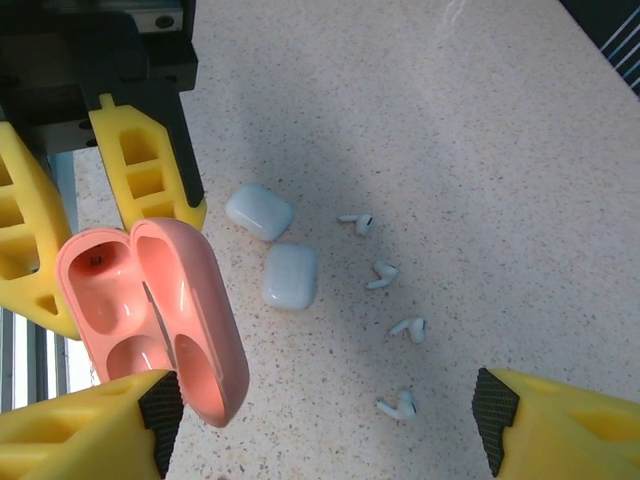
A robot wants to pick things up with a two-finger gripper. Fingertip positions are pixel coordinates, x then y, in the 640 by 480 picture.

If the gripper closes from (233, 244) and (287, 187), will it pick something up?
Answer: Yes

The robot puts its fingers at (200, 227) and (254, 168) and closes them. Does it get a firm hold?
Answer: No

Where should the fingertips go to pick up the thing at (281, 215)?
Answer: [[238, 239], [281, 191]]

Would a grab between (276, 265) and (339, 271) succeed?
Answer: No

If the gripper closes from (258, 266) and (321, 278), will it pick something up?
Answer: Yes

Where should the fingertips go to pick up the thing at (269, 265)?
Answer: [[252, 272], [326, 281]]

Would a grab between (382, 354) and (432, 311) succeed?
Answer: Yes

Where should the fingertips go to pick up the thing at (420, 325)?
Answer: [[402, 368], [416, 296]]

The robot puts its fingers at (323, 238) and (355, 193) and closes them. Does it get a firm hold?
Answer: No

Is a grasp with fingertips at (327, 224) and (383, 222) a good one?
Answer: Yes

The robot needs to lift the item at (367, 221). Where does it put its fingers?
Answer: [[346, 251], [373, 203]]

